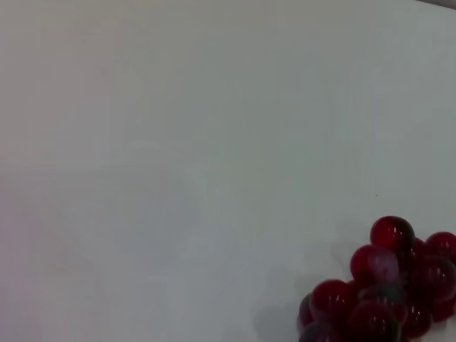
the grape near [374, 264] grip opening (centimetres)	2
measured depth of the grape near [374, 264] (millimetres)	220
